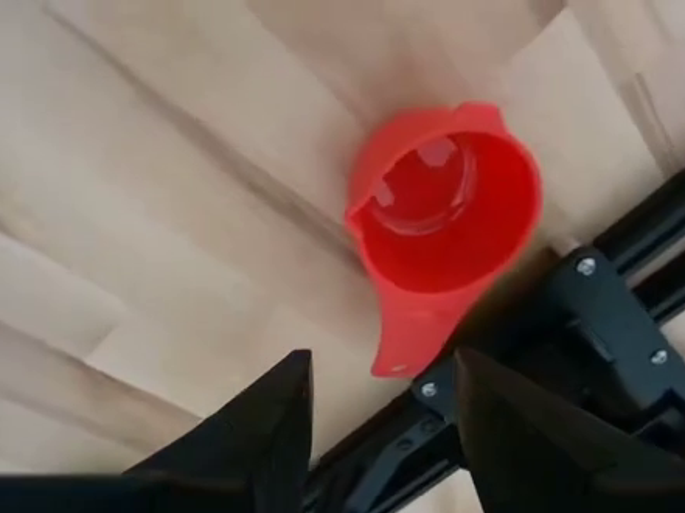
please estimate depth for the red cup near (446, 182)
0.228 m.
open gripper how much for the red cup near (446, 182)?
0.076 m.
